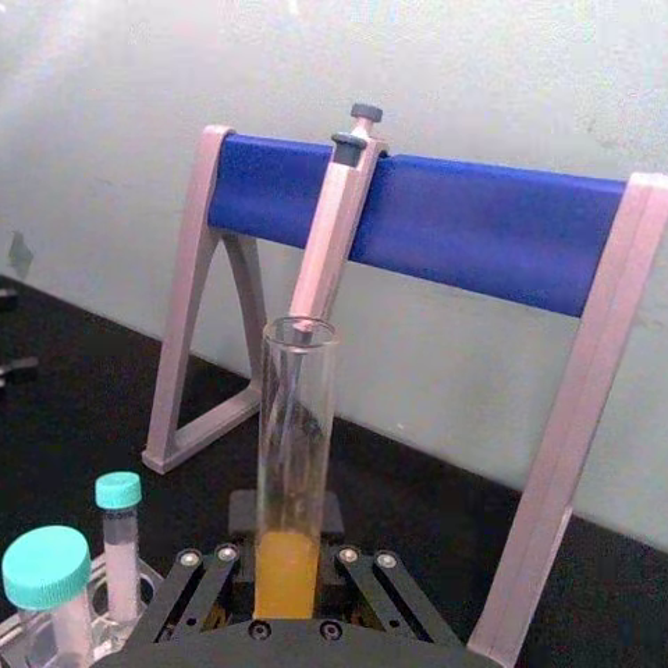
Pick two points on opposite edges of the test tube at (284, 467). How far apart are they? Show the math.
Actual span ~ 1.5 cm
Edge pixels: (259, 466), (326, 469)
Span in the image = sqrt((326 - 259)**2 + (469 - 466)**2) = 67 px
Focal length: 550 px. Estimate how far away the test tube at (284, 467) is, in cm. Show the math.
Depth = focal length * actual span / span in the image = 550 * 1.5 / 67 = 12.3 cm
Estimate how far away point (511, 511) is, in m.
0.43
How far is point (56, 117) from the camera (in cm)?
67.8
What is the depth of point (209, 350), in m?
0.64
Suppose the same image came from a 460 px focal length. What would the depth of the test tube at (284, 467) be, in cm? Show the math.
Depth = focal length * actual span / span in the image = 460 * 1.5 / 67 = 10.3 cm
